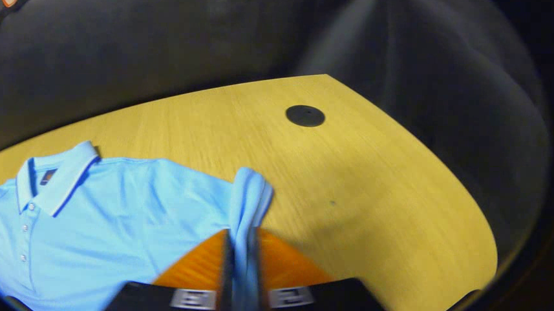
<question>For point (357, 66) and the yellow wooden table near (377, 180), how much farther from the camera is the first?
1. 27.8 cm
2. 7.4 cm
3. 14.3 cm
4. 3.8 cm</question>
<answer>1</answer>
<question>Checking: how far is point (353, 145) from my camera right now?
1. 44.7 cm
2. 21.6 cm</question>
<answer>2</answer>
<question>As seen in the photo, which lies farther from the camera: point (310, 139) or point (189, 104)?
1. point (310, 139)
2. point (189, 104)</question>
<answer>2</answer>
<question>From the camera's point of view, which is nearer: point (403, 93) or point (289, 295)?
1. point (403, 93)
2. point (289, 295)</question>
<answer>2</answer>
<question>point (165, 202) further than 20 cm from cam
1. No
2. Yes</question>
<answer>1</answer>
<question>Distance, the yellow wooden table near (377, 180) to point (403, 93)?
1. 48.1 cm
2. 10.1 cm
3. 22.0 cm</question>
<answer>1</answer>
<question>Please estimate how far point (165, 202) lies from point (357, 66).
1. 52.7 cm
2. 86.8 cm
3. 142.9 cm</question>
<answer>1</answer>
